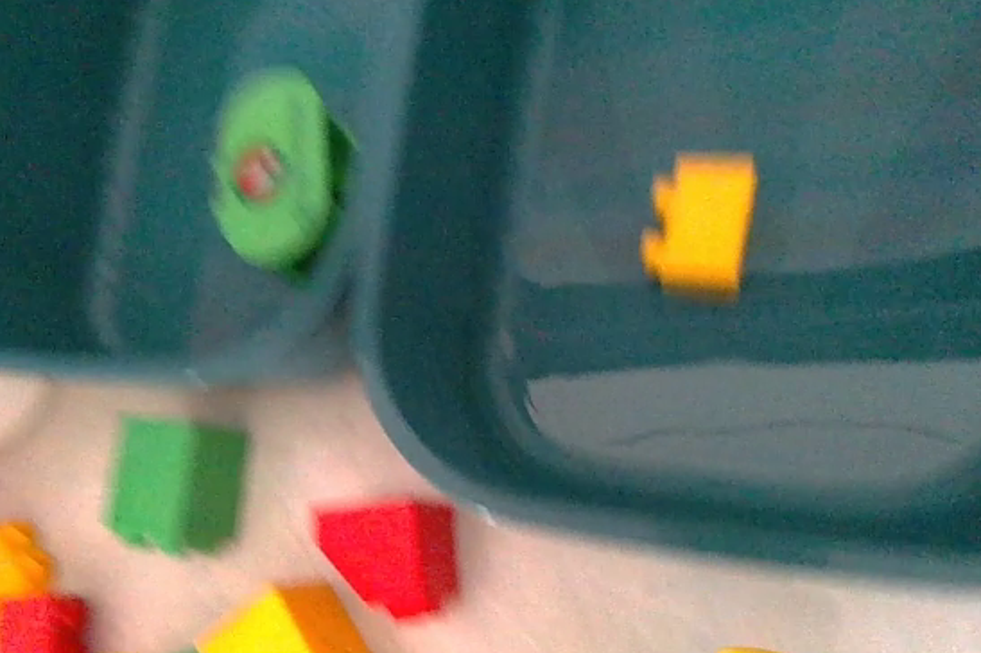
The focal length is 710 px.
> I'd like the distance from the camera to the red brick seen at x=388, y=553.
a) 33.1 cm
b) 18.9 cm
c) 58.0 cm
b) 18.9 cm
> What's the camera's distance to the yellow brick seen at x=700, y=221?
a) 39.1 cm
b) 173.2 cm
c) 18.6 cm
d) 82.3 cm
c) 18.6 cm
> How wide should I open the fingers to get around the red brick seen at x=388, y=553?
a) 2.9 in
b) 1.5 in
b) 1.5 in
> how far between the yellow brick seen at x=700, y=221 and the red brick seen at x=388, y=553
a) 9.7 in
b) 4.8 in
b) 4.8 in
